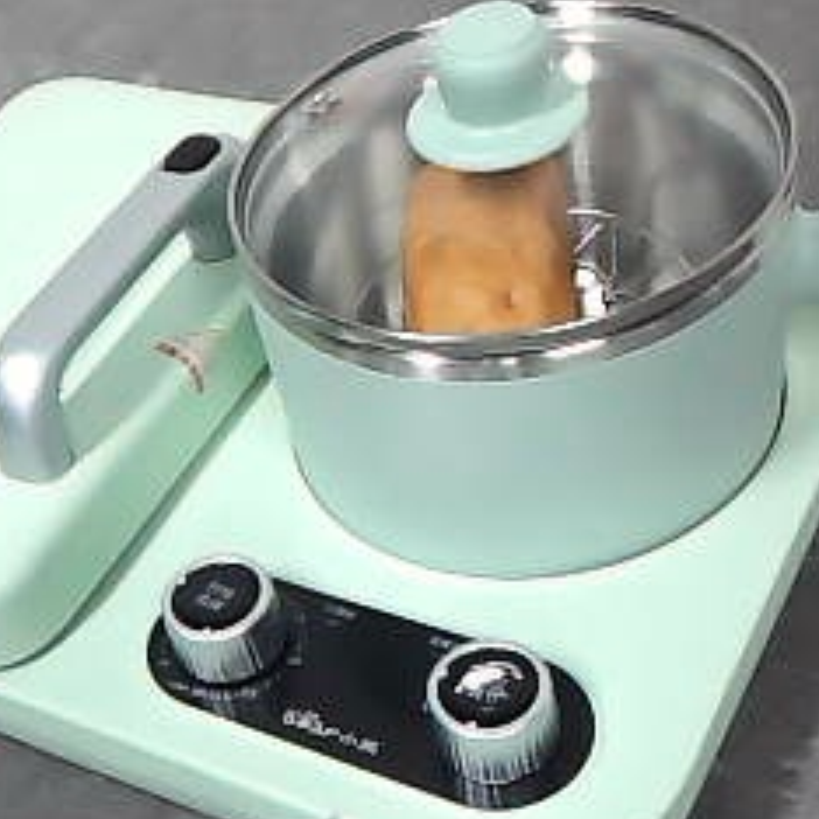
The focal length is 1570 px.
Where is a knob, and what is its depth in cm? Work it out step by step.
Location: (491, 701)
Edge pixels: (493, 642), (493, 782)
Apparent size = 782 - 642 = 140 px
Real size: about 3.7 cm
Depth = focal length * real size / apparent size = 1570 * 3.7 / 140 = 41.5 cm
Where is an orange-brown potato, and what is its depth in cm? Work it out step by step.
Location: (484, 232)
Edge pixels: (405, 251), (569, 242)
Apparent size = sqrt((569 - 405)^2 + (251 - 242)^2) = 164 px
Real size: about 4.5 cm
Depth = focal length * real size / apparent size = 1570 * 4.5 / 164 = 43.1 cm
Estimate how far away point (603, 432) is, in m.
0.414
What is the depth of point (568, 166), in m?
0.437
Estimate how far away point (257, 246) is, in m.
0.450
